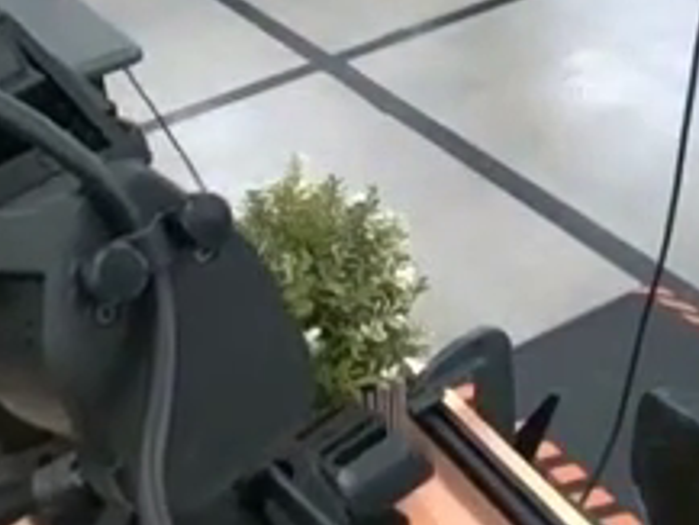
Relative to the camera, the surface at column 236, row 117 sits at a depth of 308.8 centimetres.
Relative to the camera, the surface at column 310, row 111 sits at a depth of 307.0 centimetres.
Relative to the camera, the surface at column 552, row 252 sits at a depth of 241.3 centimetres.
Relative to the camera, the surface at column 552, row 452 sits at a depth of 192.0 centimetres.
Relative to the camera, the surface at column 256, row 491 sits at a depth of 28.6 centimetres.
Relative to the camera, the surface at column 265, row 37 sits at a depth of 353.3 centimetres.
